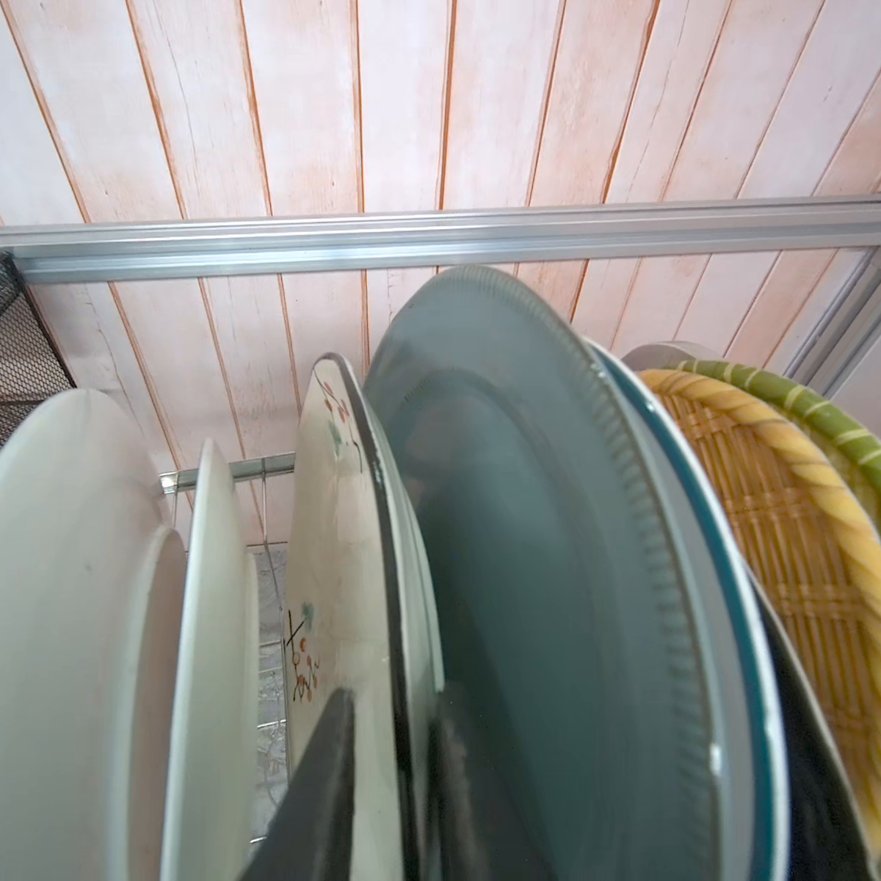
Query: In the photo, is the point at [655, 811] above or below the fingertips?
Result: below
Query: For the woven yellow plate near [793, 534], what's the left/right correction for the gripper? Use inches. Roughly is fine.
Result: 5 right
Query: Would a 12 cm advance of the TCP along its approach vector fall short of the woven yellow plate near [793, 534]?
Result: no
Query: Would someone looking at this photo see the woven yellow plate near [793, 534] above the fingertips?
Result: yes
